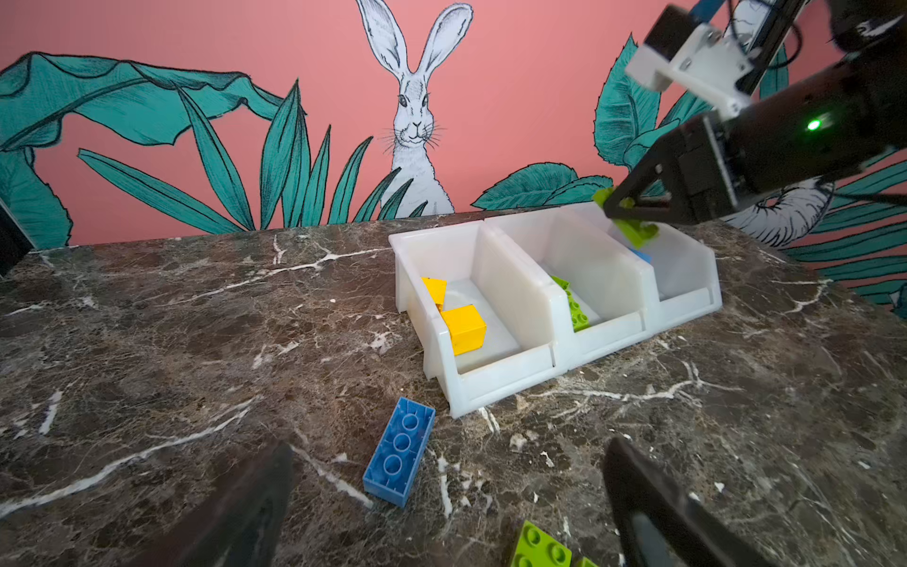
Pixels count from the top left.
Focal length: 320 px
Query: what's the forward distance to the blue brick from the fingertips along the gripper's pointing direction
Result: 94mm
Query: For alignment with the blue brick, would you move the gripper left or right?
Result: left
